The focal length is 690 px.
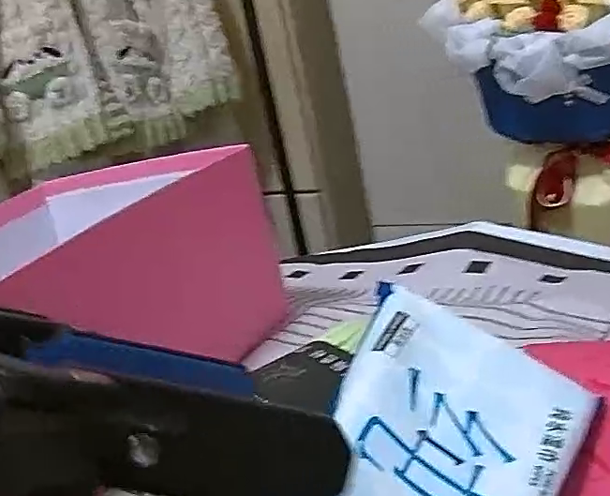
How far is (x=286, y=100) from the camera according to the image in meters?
1.325

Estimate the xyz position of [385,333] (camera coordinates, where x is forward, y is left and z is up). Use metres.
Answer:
(0.201, -0.023, -0.025)

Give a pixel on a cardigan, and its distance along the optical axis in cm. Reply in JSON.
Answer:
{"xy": [65, 3], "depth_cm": 109.0}

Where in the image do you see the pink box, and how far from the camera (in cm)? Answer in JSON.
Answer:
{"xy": [149, 265], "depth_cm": 33.6}

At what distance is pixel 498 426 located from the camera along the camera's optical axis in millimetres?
181

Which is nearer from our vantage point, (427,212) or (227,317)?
(227,317)

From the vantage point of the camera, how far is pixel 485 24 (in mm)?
678

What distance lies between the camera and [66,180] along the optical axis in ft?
1.649

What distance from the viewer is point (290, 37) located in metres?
1.271

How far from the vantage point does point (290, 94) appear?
1315mm

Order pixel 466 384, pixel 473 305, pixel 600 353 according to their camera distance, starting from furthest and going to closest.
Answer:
pixel 473 305, pixel 600 353, pixel 466 384

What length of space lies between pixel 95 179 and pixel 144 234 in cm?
17.5

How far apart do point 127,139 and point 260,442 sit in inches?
45.14

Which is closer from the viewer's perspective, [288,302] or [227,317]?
[227,317]

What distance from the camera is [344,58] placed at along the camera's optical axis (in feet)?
3.582

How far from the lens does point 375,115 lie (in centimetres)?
109.6

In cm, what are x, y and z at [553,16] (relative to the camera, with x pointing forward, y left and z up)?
(64.8, -24.0, 24.3)

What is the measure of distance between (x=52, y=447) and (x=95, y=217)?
17.02 inches

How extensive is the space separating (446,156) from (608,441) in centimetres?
88.6
